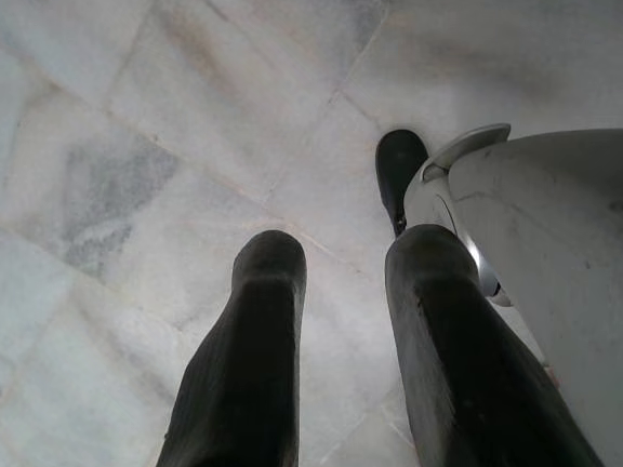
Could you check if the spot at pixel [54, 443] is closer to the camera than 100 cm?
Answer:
Yes.
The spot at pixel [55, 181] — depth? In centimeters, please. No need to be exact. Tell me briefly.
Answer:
The z-distance from the camera to the spot at pixel [55, 181] is 65 cm.
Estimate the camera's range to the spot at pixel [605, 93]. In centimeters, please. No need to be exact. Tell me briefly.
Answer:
Measured from the camera, the spot at pixel [605, 93] is 54 cm away.
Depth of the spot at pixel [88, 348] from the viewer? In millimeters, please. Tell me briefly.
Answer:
The spot at pixel [88, 348] lies at roughly 708 mm from the camera.
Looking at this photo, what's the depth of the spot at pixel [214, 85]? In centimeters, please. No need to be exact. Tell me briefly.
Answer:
The spot at pixel [214, 85] appears at a camera distance of 59 cm.
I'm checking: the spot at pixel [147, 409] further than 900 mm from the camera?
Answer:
No.
